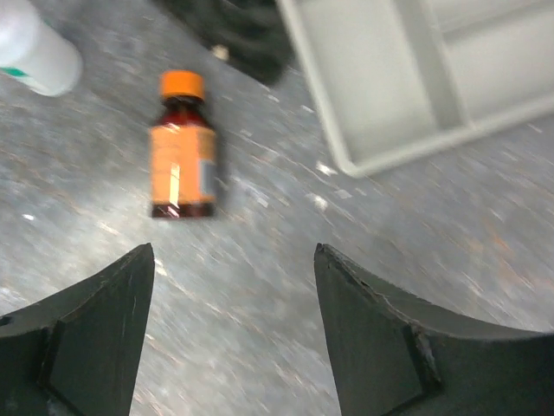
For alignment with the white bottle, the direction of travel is left.
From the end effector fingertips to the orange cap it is six inches.
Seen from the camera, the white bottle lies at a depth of nine inches.
